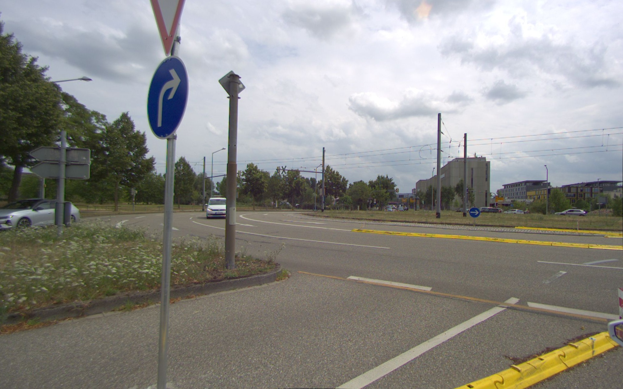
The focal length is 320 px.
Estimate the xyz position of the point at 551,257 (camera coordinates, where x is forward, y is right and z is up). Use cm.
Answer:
(799, 595, -146)

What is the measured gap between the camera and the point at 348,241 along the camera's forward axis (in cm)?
1033

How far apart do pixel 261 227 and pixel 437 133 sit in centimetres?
1936

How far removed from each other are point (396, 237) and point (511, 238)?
423 cm

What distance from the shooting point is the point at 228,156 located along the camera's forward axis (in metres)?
6.24

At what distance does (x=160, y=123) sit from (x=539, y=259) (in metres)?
8.80

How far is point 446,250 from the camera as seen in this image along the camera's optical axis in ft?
28.8

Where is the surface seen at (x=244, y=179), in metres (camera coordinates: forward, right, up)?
(65.21, -14.09, 3.39)

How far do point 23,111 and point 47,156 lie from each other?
430 inches

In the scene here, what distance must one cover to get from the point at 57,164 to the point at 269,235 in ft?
23.8

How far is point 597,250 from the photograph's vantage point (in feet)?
30.2

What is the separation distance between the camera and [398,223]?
1761cm

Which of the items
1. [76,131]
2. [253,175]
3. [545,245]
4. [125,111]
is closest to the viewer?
[545,245]

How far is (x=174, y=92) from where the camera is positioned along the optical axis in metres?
2.24

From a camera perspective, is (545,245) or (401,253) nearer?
(401,253)

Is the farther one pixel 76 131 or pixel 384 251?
pixel 76 131

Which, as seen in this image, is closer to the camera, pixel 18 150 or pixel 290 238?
pixel 290 238

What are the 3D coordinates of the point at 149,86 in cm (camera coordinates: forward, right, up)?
(248, -127, 83)

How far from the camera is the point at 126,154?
3483cm

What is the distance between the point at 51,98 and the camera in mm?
19932

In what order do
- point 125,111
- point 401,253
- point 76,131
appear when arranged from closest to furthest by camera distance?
point 401,253 < point 76,131 < point 125,111

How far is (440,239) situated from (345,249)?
4.19 metres

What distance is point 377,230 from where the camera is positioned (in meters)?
13.6
